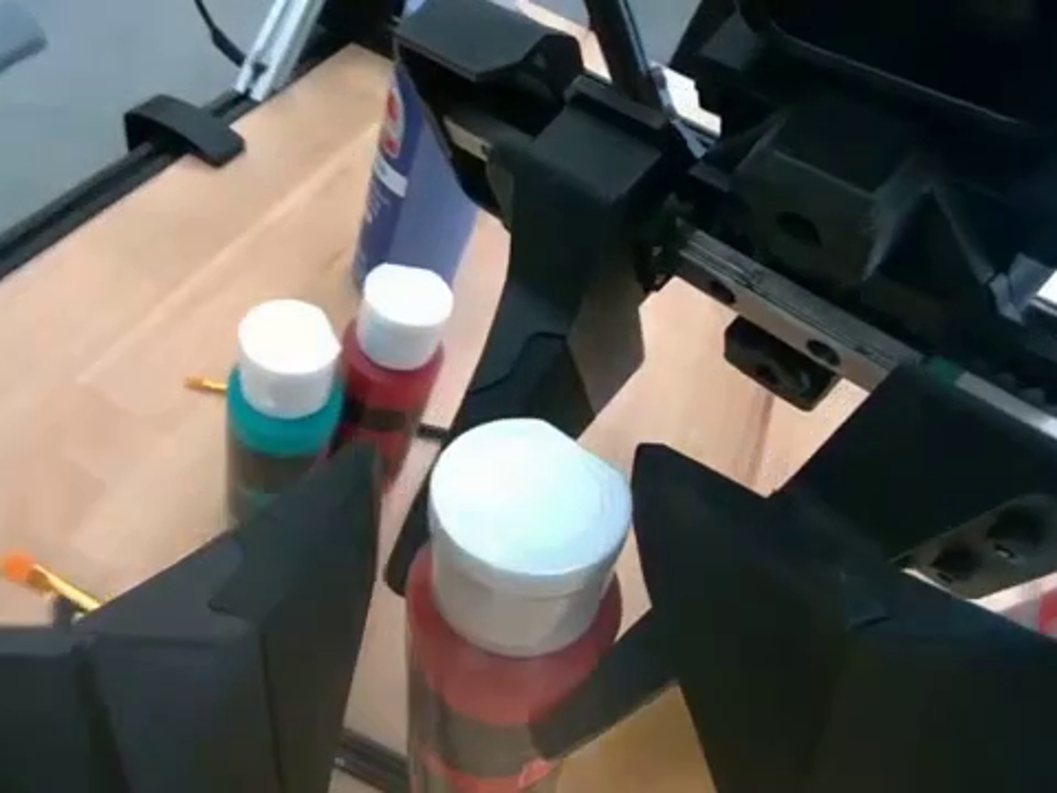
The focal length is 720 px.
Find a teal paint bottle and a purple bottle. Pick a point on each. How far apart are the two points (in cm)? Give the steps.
Teal paint bottle: pixel (285, 384), depth ≈ 19.1 cm
Purple bottle: pixel (421, 212), depth ≈ 29.6 cm
Difference in the image plane ≈ 8.0 cm
Depth difference = 29.6 - 19.1 = 10.5 cm
Total distance = sqrt(difference in the image plane^2 + depth difference^2) = sqrt(8.0^2 + 10.5^2) = 13.2 cm
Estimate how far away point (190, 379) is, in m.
0.29
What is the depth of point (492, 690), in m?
0.10
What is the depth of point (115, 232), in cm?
33.2
